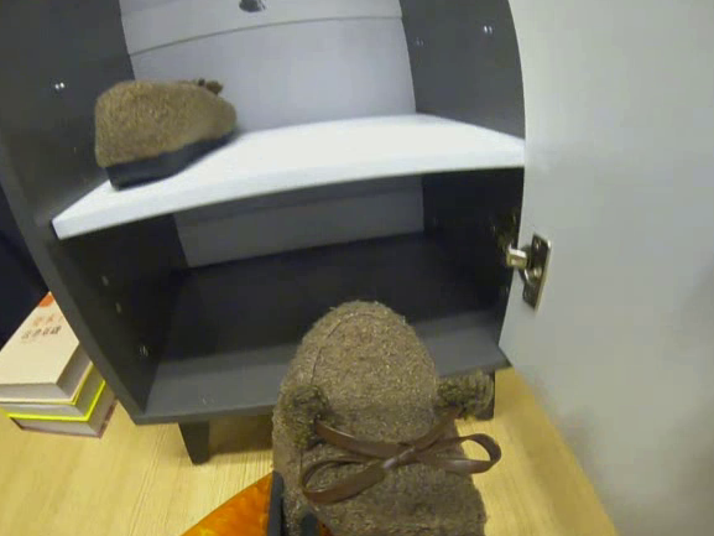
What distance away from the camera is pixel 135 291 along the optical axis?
0.327 meters

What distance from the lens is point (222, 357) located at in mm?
348

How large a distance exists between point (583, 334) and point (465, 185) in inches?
9.03

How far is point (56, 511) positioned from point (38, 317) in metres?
0.329

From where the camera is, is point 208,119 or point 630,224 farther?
point 208,119

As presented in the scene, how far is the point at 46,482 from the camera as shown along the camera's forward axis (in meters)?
0.303

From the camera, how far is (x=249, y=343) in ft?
1.204

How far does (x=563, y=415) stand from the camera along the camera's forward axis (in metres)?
0.236

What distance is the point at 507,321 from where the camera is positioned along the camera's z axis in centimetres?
31.2

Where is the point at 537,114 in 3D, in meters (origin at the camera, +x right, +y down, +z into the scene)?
(0.119, -0.114, 0.225)

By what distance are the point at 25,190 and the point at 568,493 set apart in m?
0.514

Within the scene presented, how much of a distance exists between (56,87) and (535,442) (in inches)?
22.15

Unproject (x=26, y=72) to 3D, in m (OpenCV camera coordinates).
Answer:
(-0.213, -0.169, 0.177)

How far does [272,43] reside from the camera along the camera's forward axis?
1.337 ft

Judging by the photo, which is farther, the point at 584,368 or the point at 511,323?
the point at 511,323

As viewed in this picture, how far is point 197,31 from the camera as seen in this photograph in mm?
378

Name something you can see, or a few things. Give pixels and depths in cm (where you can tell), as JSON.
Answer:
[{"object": "wooden floor", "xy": [42, 506], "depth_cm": 26.9}, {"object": "brown fuzzy shoe", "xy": [379, 433]}, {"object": "metal hinge", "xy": [531, 265], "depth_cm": 26.4}, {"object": "dark shoe cabinet", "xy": [30, 98], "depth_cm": 18.5}, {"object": "matching brown shoe", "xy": [160, 129], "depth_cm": 23.2}]

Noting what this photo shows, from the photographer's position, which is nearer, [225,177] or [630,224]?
[630,224]
